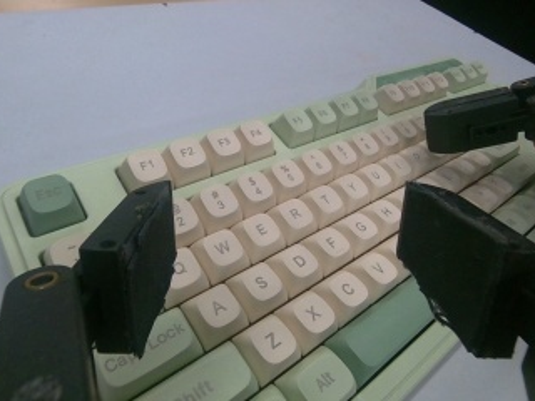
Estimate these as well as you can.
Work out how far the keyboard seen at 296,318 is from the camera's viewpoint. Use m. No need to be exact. 0.13 m
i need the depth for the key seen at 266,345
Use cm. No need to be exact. 12 cm
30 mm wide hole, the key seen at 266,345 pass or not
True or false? True
